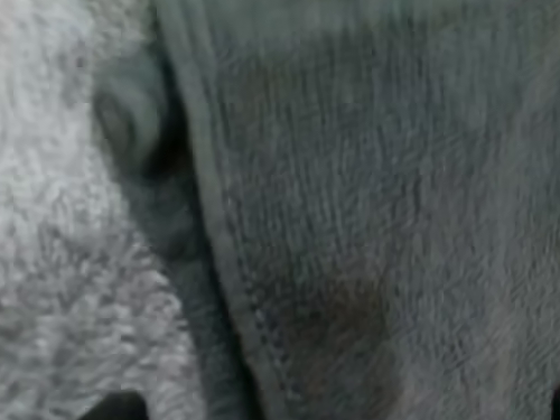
### What distance separates the spot at pixel column 292, row 344 from the spot at pixel column 495, row 259 (cm)?
6.1

### Range to the spot at pixel column 292, row 344 (cm)?
11.4

### Compare the spot at pixel column 67, row 288 with the spot at pixel column 495, row 259: which one is closer to the camera?
spot at pixel column 67, row 288

### Checking: how far is the spot at pixel column 15, row 354 from my camera right now (cm)?
9.2

### does the camera sit more than 21 cm from the spot at pixel column 84, row 128
True or false?
False.

### Report the depth value at the spot at pixel column 131, row 71. (Unit: cm)
9.9

### distance camera the spot at pixel column 242, row 248
(Unit: cm)
10.6

